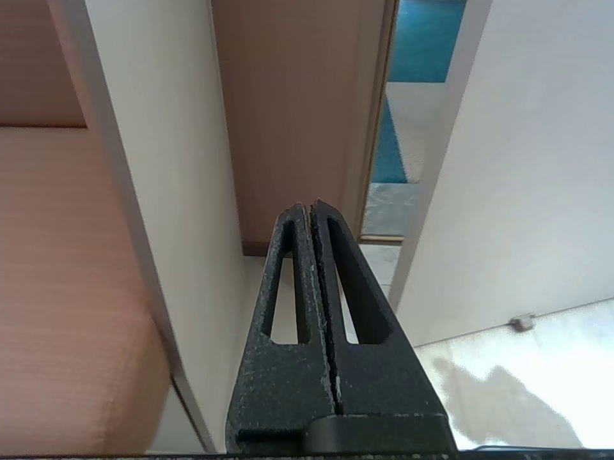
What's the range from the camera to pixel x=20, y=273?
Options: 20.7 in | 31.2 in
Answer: 20.7 in
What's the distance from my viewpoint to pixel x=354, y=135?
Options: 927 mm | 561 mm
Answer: 927 mm
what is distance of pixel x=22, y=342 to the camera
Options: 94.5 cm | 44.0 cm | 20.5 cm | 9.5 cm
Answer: 44.0 cm
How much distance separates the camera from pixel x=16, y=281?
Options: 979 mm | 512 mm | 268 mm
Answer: 512 mm
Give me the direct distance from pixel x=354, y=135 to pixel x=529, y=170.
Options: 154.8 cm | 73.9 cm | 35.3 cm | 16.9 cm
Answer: 35.3 cm
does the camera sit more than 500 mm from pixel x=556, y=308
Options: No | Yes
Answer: Yes
